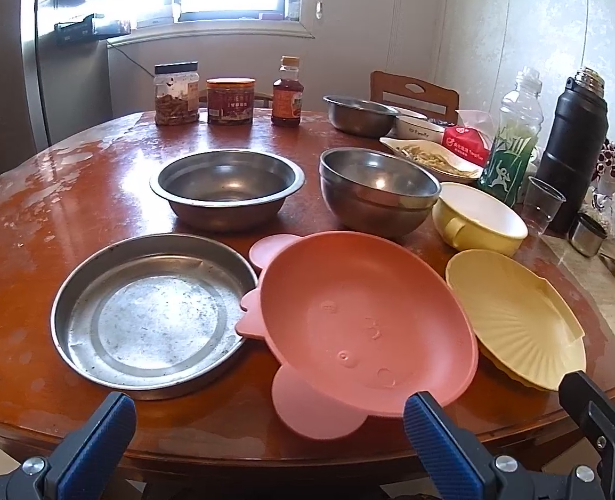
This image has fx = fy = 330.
How far from the camera would you say point <190, 383> is?
A: 2.7 inches B: 5.7 inches
Answer: B
Guess how far point <156, 413> is from the lens.
A: 1.3 inches B: 5.6 inches C: 2.7 inches D: 11.7 inches
Answer: B
What is the depth value of point <507, 228>?
A: 27.3 inches B: 12.7 inches
Answer: B
Who is nearer to the camera, point <116, 230> or point <503, 355>?
A: point <503, 355> B: point <116, 230>
Answer: A
Need depth of point <312, 216> from the camera.
A: 13.1 inches B: 23.2 inches C: 7.4 inches
Answer: A
Point <116, 230> is how far from point <312, 216>?
A: 7.7 inches B: 47.0 inches C: 25.7 inches D: 14.0 inches
Answer: A
